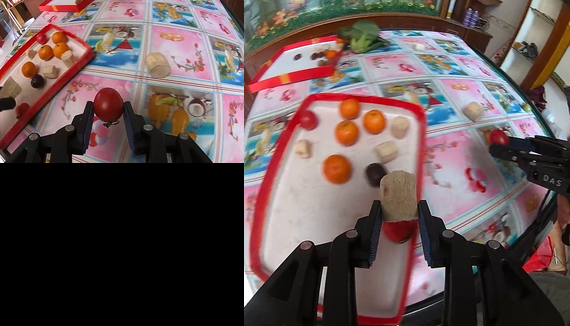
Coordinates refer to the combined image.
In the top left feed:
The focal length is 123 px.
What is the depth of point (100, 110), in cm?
10.5
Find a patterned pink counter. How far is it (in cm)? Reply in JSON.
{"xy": [174, 19], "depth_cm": 25.6}
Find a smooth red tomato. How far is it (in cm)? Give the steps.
Pixel: (108, 107)
Opposite edges: (94, 113), (123, 99)
Size in pixels = sqrt((123 - 94)^2 + (113 - 99)^2) = 32 px
Real size: about 2.9 cm
Distance = focal length * real size / size in pixels = 123 * 2.9 / 32 = 11.1 cm
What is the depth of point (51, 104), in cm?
19.7
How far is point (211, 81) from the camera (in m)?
0.157
